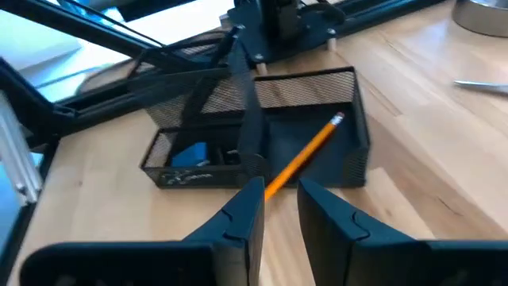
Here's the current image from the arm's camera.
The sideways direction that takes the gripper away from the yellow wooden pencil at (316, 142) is left.
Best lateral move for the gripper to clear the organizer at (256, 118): right.
